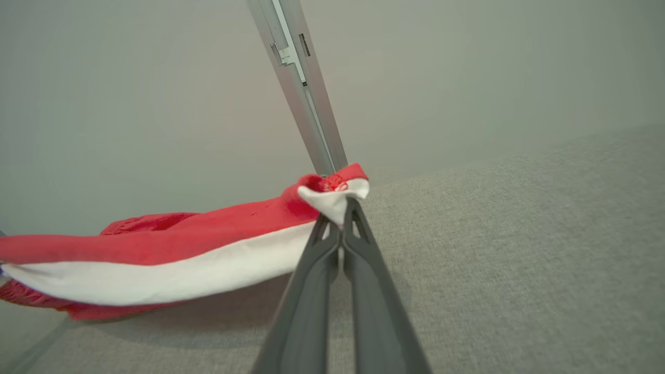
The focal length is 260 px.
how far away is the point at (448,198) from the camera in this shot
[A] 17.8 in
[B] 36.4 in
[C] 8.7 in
[C] 8.7 in
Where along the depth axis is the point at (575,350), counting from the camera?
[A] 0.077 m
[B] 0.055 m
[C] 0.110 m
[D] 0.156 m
[C] 0.110 m
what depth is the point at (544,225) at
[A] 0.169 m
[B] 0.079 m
[A] 0.169 m
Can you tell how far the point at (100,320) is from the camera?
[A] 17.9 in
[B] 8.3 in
[B] 8.3 in
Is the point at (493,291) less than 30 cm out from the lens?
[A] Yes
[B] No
[A] Yes
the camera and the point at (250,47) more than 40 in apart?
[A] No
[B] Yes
[A] No
